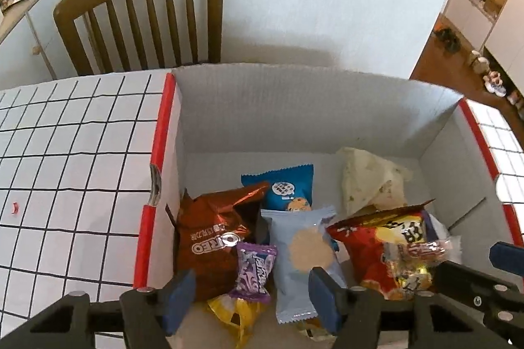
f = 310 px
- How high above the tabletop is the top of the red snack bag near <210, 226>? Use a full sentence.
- The top of the red snack bag near <210, 226> is 5.6 cm above the tabletop.
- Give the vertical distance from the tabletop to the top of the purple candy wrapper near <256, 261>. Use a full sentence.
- The top of the purple candy wrapper near <256, 261> is 5.7 cm above the tabletop.
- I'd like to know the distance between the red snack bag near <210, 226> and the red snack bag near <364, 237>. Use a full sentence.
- A straight line from the red snack bag near <210, 226> to the red snack bag near <364, 237> would be 11.5 cm long.
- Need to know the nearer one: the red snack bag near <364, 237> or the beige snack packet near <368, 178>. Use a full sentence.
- Comparing the red snack bag near <364, 237> and the beige snack packet near <368, 178>, the smaller distance from the camera belongs to the red snack bag.
